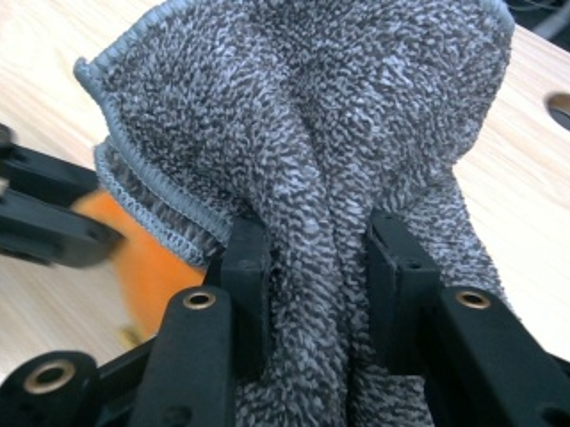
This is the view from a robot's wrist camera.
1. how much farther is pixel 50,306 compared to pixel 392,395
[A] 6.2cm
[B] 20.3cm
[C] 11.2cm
C
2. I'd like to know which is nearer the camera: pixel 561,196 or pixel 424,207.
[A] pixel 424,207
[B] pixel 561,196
A
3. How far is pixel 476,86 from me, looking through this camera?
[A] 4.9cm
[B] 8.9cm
B
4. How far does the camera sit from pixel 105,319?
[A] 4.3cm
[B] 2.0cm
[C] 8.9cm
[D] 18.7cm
D
